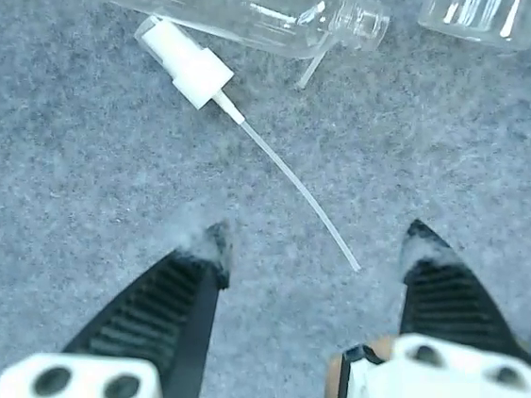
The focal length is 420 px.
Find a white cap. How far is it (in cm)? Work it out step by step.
Position in the image: (200, 74)
Edges: (145, 20), (243, 119)
Span in the image = √((243 - 145)² + (119 - 20)²) = 139 px
Physical span ≈ 6.3 cm
Distance from the camera = focal length × physical span / span in the image = 420 × 6.3 / 139 = 19.0 cm
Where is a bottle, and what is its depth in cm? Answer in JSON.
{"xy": [288, 4], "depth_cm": 18.6}
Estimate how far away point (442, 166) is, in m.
0.207
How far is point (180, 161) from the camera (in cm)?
21.9
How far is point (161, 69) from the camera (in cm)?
20.2
